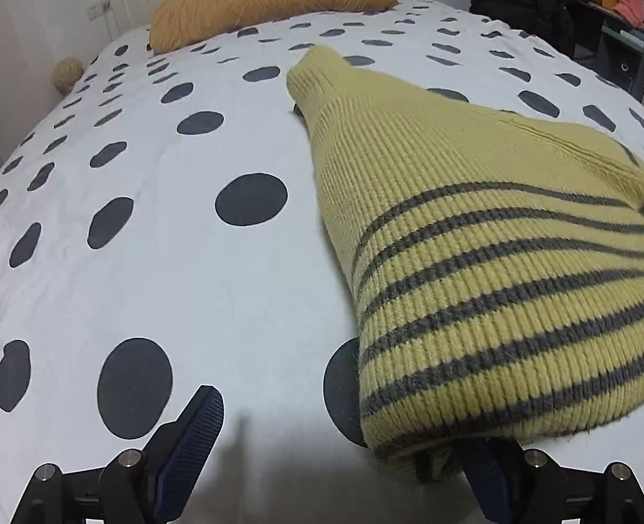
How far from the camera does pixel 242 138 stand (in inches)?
12.20

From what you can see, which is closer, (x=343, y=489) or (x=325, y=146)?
(x=343, y=489)

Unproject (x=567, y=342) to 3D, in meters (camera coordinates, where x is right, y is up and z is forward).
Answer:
(0.068, -0.020, 0.071)

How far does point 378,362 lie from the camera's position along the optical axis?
9.8 cm

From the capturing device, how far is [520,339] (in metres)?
0.076

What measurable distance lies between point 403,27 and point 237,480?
914 mm

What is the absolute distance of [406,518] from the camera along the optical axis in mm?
108

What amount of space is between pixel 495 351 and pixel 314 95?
24.5 cm

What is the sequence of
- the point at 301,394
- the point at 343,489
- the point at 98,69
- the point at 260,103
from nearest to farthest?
the point at 343,489 → the point at 301,394 → the point at 260,103 → the point at 98,69

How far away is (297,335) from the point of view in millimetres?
172

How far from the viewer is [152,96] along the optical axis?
47.8 centimetres

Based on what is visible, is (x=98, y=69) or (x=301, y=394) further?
(x=98, y=69)

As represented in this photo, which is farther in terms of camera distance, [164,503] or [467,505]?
[467,505]

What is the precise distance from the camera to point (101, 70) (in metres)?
0.877

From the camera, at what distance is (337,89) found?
233 mm

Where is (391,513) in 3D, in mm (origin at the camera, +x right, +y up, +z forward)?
(30, -108, 111)

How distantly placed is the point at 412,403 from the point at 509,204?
0.277 feet

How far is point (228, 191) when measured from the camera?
0.256 m

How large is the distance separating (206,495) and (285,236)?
0.530ft

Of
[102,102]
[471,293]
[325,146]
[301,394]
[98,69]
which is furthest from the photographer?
[98,69]

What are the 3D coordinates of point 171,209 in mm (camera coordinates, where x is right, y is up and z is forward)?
(-124, 46, 251)

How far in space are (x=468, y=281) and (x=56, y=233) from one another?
0.367 meters

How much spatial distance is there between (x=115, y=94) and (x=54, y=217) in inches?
19.30
